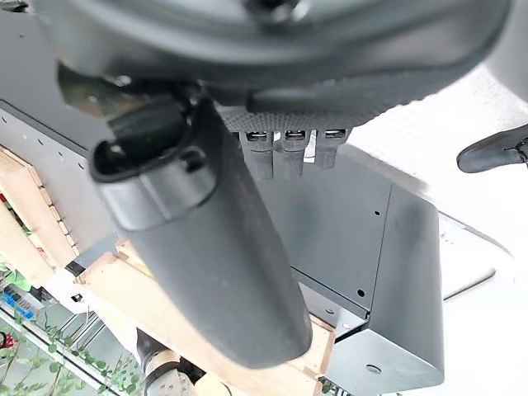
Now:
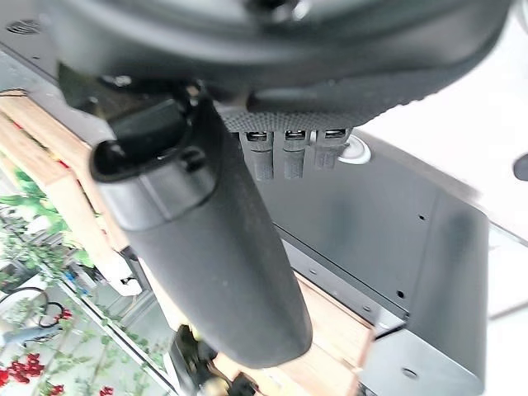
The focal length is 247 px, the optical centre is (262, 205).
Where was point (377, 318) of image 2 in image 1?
[338, 320]
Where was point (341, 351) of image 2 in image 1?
[304, 359]
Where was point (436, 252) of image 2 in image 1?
[391, 246]
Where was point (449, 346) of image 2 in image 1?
[408, 341]
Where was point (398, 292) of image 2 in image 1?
[358, 291]
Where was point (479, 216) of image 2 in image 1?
[428, 207]
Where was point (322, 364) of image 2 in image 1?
[288, 375]
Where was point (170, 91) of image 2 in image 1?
on the gripper
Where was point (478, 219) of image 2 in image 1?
[427, 210]
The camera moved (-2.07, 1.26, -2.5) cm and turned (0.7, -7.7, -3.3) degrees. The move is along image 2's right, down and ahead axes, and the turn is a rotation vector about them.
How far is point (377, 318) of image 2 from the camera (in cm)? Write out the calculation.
In image 1: (338, 320)
Lens distortion: small
Without the rotation = (338, 320) rotated by (-0.7, 7.7, 3.3) degrees = (369, 335)
Disparity in y = 335 - 318 = 17 px
Pixels from centre = 335 - 205 = 130 px
Depth = (focal length · move down - pixels from centre · move ahead) / disparity = (247 · 1.26 - 130 · (-2.5)) / 17 = (311.22 - (-325)) / 17 = 636.22 / 17 = 37.4 cm
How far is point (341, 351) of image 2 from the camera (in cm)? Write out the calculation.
In image 1: (304, 359)
Lens distortion: small
Without the rotation = (304, 359) rotated by (-0.7, 7.7, 3.3) degrees = (330, 371)
Disparity in y = 371 - 351 = 20 px
Pixels from centre = 371 - 205 = 166 px
Depth = (focal length · move down - pixels from centre · move ahead) / disparity = (247 · 1.26 - 166 · (-2.5)) / 20 = (311.22 - (-415)) / 20 = 726.22 / 20 = 36.3 cm
